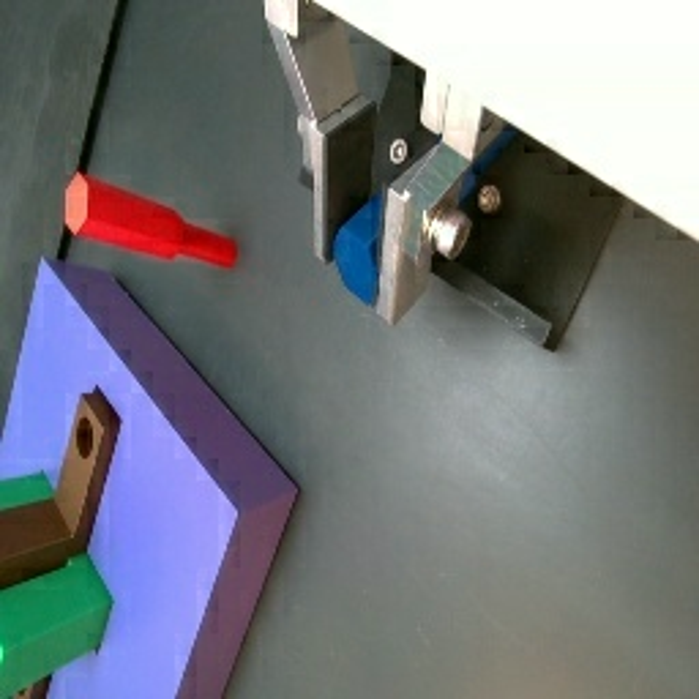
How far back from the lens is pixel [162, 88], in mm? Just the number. 332
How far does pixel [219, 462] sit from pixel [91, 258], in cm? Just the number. 23.9
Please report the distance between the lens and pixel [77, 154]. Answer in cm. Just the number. 37.4
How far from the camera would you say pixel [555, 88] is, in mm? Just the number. 63
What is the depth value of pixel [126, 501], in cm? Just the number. 25.4
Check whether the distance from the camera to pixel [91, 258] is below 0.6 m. yes
